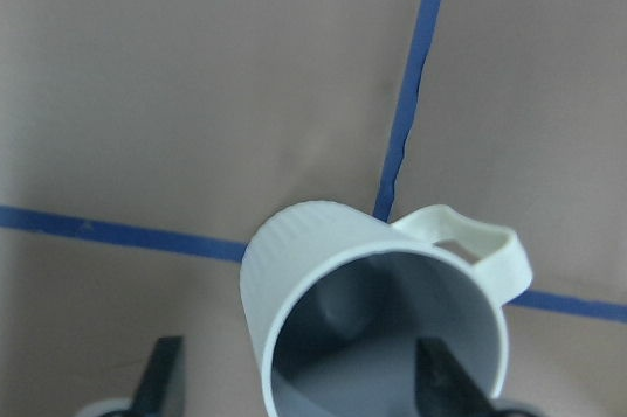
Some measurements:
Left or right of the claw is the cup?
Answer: Confirmed: right.
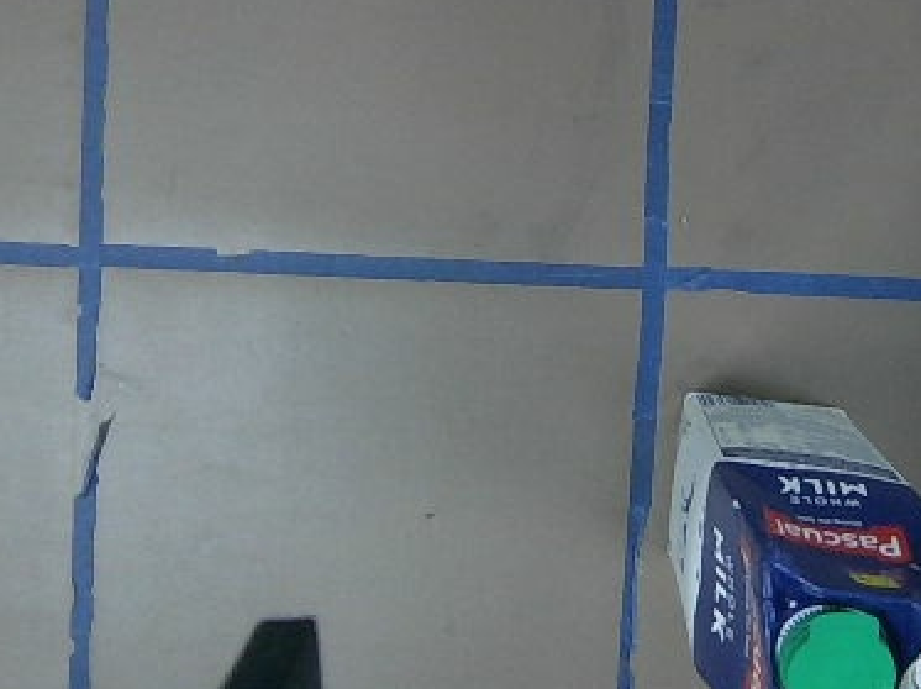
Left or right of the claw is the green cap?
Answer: Confirmed: right.
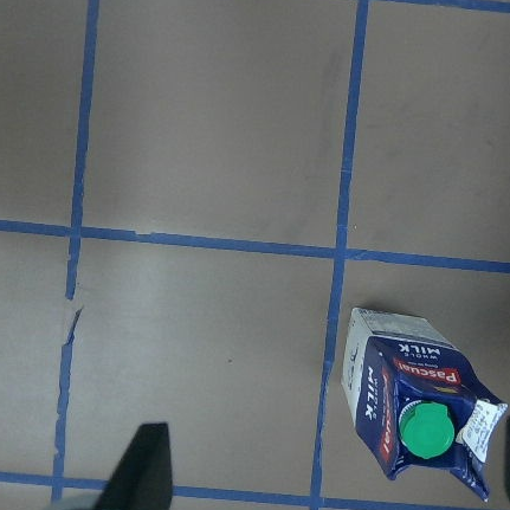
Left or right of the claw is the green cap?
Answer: Confirmed: right.
